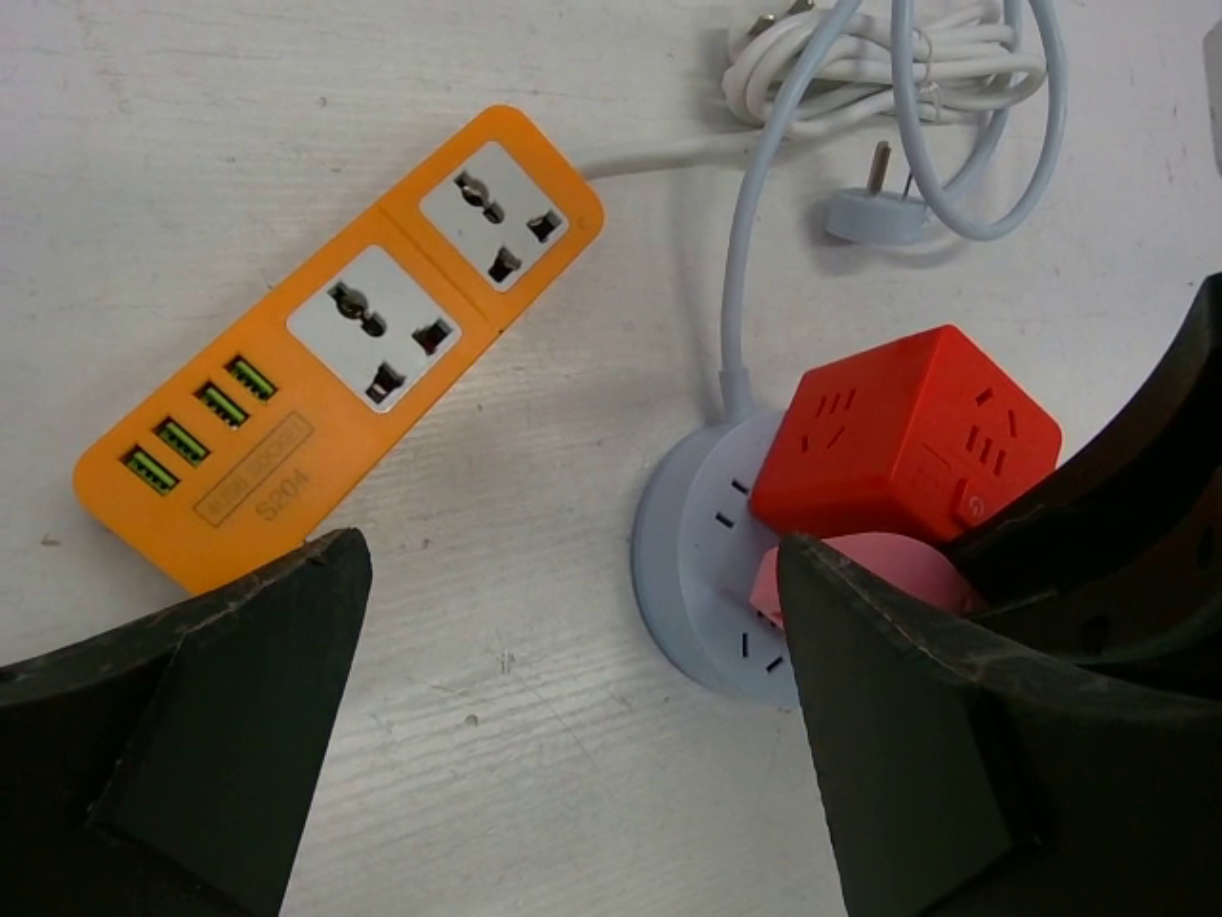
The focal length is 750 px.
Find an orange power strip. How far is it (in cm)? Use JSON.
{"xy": [218, 476], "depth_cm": 17.7}
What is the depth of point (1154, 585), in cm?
12.6
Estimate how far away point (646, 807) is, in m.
0.25
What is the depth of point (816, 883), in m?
0.28
